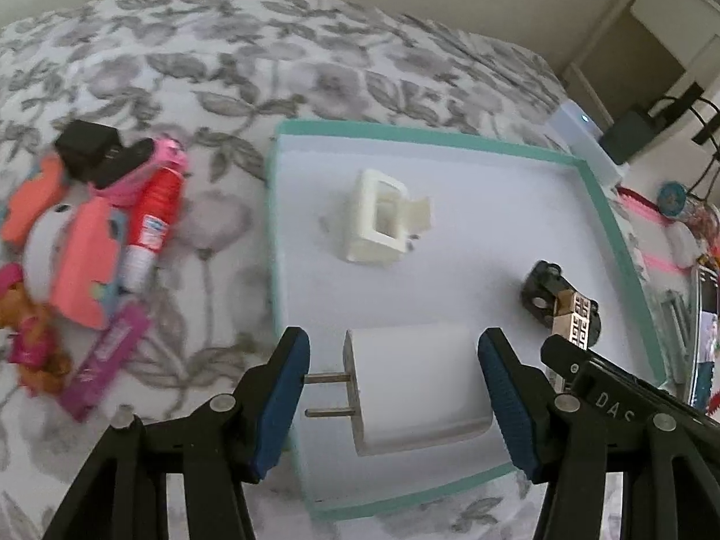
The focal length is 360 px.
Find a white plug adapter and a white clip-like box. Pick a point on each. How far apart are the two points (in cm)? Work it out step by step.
White plug adapter: at (415, 387), depth ≈ 9.8 cm
White clip-like box: at (377, 217), depth ≈ 20.3 cm
Difference in the image plane ≈ 5.9 cm
Depth difference = 20.3 − 9.8 = 10.5 cm
Distance = √(difference in the image plane² + depth difference²) = √(5.9² + 10.5²) = 12.0 cm
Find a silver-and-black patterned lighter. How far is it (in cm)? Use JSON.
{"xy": [575, 318], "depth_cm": 18.8}
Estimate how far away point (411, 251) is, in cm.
23.0
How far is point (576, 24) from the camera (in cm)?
45.4
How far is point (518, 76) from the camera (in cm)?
41.0
